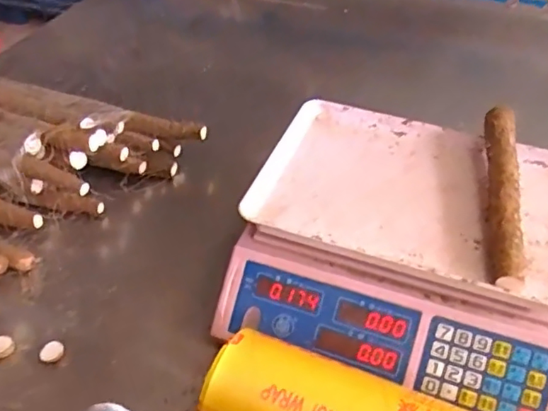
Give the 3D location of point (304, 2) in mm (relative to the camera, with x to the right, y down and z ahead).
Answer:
(69, -466, 1294)

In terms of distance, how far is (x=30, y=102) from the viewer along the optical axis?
78.8cm

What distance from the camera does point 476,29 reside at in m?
1.266

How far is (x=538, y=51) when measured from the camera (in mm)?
1232

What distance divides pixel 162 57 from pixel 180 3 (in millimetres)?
166

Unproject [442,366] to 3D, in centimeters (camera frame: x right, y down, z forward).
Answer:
(15.8, 15.0, 52.7)

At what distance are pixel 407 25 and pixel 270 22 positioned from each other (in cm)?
31.7

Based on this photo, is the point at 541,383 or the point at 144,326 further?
the point at 144,326

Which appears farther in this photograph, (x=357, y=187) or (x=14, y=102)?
(x=14, y=102)

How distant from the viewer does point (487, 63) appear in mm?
1286

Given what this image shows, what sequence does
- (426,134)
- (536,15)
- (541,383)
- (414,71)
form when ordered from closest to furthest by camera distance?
(541,383), (426,134), (536,15), (414,71)

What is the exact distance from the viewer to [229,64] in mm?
1319

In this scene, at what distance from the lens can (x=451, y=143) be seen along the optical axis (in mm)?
679

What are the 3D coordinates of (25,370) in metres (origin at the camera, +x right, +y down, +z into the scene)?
(-0.255, 0.170, 0.581)

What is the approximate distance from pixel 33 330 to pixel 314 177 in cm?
34.9

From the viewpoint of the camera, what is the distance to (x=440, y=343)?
529 millimetres

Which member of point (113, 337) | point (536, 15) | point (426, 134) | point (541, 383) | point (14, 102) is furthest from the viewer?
point (536, 15)

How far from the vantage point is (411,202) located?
1.950ft

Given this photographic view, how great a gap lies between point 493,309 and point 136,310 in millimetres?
373

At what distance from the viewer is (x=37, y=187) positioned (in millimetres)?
725

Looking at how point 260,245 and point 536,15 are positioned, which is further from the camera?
point 536,15

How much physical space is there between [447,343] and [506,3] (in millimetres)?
948

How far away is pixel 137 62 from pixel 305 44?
0.405 m
